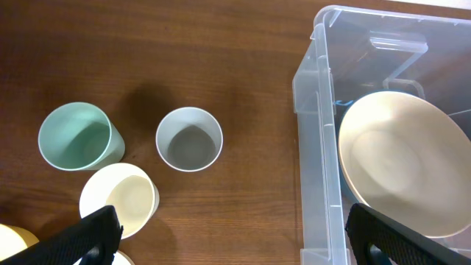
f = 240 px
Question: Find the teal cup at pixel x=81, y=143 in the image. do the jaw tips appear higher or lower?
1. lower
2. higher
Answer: 1.

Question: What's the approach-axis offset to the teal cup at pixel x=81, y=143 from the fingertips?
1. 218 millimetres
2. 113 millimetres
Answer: 1.

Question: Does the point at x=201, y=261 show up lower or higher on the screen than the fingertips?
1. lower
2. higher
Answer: 1.

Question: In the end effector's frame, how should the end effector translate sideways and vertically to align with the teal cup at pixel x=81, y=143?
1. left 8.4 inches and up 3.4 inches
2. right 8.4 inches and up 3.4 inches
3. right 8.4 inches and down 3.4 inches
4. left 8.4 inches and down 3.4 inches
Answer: 4.

